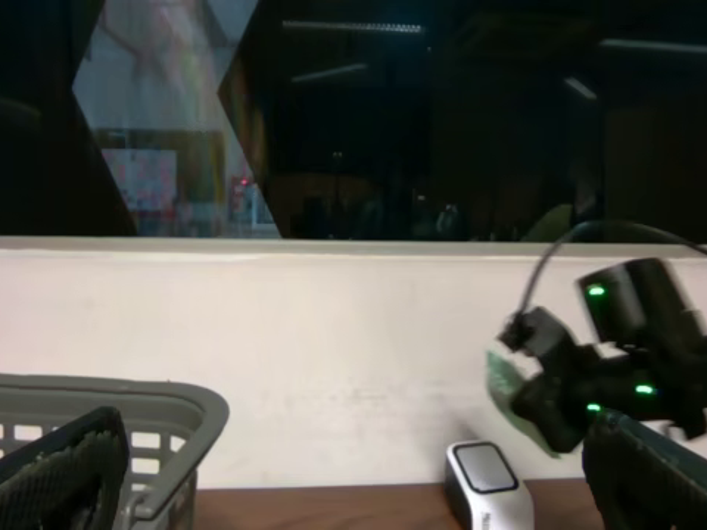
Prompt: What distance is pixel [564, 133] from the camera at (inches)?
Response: 29 in.

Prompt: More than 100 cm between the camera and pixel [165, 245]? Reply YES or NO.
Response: NO.

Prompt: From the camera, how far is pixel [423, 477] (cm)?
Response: 75 cm.

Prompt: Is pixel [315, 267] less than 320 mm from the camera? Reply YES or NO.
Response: NO.

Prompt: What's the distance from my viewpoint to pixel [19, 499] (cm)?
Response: 7 cm.

